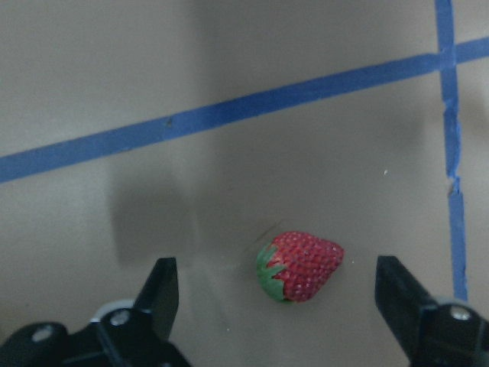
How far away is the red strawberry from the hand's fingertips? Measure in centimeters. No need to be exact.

1 centimetre

